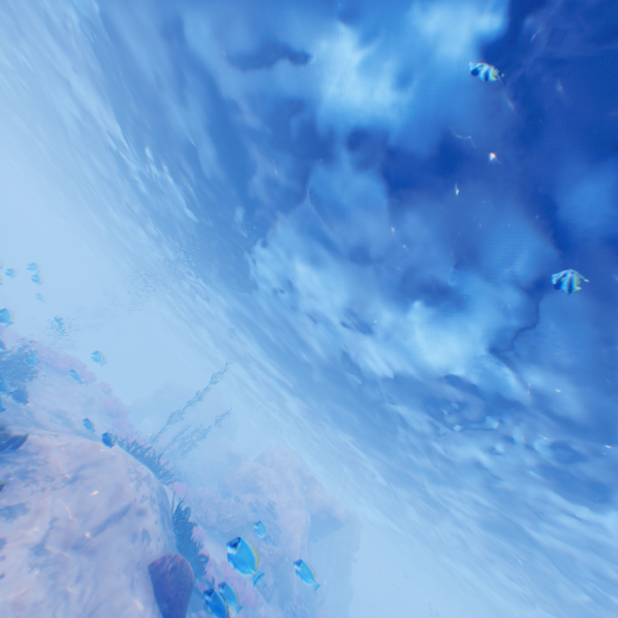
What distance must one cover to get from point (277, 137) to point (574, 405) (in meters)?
12.4

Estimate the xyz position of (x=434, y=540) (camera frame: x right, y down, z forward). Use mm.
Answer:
(12134, 22441, 29984)

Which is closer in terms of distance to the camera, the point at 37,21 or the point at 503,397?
the point at 503,397

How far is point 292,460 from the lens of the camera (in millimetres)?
30031

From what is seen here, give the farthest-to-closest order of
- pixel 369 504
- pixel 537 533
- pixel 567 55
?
pixel 369 504 → pixel 537 533 → pixel 567 55

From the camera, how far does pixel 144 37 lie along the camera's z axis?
11039 mm

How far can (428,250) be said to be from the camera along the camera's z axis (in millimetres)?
9117

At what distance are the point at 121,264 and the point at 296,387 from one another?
32.5 meters

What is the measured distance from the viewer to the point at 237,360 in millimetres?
35000

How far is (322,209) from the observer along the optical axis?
427 inches

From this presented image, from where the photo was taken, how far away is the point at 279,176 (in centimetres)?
1116

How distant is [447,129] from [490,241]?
9.45 feet

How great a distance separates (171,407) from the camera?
3916cm

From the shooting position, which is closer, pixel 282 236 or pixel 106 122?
pixel 282 236

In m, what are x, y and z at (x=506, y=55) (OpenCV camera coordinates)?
(3.49, -4.48, 5.46)

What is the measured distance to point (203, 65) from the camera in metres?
10.1

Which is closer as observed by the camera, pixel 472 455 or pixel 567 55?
pixel 567 55

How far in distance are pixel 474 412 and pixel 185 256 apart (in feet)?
68.9

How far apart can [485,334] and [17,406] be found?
1800cm

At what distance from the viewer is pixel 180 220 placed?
19.7 meters

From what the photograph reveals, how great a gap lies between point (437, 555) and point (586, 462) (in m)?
31.3

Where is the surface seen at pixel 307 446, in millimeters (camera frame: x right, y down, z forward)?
(-192, 18202, 40875)

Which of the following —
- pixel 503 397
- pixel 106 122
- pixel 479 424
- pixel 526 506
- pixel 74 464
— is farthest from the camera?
pixel 106 122
